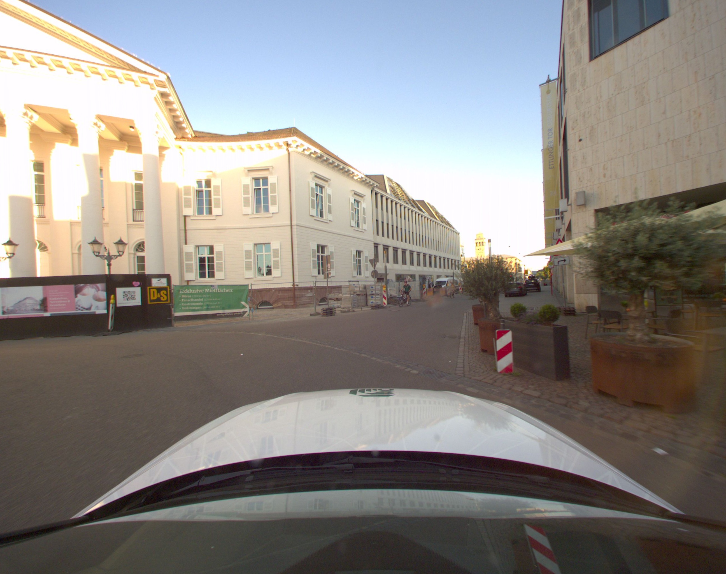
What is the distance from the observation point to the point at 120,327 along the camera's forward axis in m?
11.8

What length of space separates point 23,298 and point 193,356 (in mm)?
11559

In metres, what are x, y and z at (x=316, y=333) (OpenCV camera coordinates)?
(-1.81, 1.64, 9.41)

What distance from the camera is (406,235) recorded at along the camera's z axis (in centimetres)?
3974

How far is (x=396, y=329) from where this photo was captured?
993 cm

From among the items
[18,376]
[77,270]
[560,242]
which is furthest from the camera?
[77,270]

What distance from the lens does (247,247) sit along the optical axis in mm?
21553

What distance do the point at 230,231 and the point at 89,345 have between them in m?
14.7

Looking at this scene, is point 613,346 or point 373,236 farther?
point 373,236

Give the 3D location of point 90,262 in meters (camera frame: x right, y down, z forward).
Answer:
(-16.21, -1.32, 15.86)

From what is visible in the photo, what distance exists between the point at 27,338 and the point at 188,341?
9.52 m

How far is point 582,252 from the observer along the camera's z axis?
3.60 meters

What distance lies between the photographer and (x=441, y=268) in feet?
172

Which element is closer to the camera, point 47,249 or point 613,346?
point 613,346

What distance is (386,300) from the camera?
19437 mm

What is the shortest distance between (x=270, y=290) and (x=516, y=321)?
64.5 feet

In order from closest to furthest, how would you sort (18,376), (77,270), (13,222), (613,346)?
1. (613,346)
2. (18,376)
3. (13,222)
4. (77,270)

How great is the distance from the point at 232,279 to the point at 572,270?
22377 mm

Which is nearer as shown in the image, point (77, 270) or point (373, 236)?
point (77, 270)

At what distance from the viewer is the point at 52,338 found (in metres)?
10.9

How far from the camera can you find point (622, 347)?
337cm

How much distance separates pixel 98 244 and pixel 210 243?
8.44m

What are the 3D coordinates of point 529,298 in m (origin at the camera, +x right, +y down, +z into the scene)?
(12.91, 1.06, 21.70)
